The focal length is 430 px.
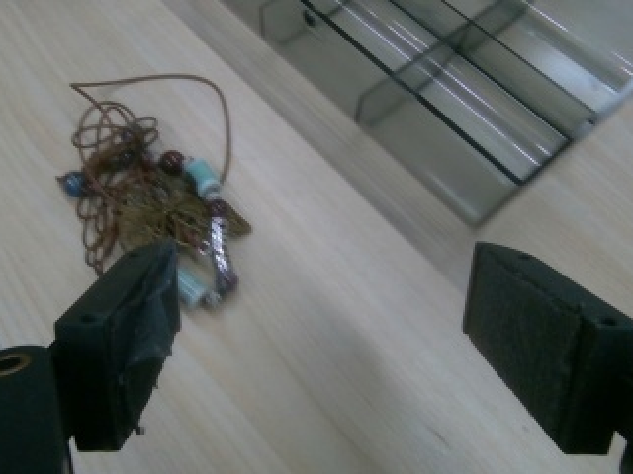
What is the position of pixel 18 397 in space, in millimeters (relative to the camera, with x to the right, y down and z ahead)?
(-39, 21, 53)

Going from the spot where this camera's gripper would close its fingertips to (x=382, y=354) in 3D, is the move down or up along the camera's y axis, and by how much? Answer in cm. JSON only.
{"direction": "down", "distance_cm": 3.1}

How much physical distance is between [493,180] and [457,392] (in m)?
0.08

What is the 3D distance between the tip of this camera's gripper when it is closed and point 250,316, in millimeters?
47

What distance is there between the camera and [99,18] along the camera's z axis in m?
0.20

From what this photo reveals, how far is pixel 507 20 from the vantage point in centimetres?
20.7

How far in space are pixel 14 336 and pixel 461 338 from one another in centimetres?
15.5

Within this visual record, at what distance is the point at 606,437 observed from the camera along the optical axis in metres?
0.07

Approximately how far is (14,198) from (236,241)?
0.09 meters

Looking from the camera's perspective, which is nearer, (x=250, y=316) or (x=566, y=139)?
(x=250, y=316)

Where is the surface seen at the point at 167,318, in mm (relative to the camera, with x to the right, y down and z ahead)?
(-30, 17, 84)

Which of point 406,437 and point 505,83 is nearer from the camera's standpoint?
point 406,437

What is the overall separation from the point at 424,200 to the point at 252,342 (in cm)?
8.6

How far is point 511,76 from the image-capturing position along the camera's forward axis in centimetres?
19.9

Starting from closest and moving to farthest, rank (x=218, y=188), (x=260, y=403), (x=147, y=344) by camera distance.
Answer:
(x=147, y=344)
(x=260, y=403)
(x=218, y=188)

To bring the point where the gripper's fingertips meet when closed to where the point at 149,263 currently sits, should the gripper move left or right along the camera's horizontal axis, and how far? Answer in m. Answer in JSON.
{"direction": "left", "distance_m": 0.032}

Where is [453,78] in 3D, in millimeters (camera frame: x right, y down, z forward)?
(61, -71, 196)

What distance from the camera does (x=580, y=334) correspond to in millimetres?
70

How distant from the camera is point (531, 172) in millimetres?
180

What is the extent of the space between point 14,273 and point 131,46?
11.4 cm

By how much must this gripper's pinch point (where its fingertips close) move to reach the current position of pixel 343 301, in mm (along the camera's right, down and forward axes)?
(10, 14, 41)

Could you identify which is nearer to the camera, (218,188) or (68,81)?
(218,188)

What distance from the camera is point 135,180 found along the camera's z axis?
0.16m

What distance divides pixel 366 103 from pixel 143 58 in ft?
0.34

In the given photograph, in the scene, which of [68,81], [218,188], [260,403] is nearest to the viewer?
[260,403]

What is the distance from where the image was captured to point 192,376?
0.459ft

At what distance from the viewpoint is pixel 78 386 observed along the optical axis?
6.3 centimetres
